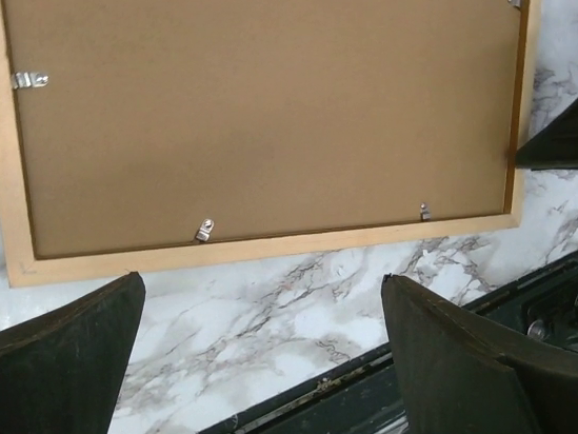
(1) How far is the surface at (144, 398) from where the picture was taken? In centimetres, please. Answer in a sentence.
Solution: The range from the camera to the surface at (144, 398) is 29.8 centimetres.
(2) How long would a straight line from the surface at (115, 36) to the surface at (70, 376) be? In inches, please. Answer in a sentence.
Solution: In the real scene, the surface at (115, 36) and the surface at (70, 376) are separated by 9.1 inches, point to point.
